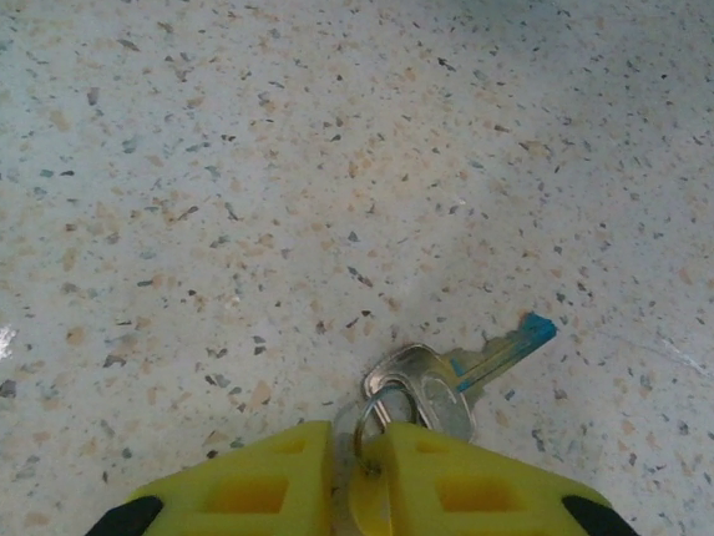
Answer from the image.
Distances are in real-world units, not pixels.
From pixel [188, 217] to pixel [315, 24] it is 3 in.
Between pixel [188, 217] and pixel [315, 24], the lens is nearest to pixel [188, 217].
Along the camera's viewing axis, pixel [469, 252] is 5 in out.
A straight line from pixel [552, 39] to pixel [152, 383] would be 7 in long.
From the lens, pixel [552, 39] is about 7 in away.
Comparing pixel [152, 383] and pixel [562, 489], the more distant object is pixel [152, 383].
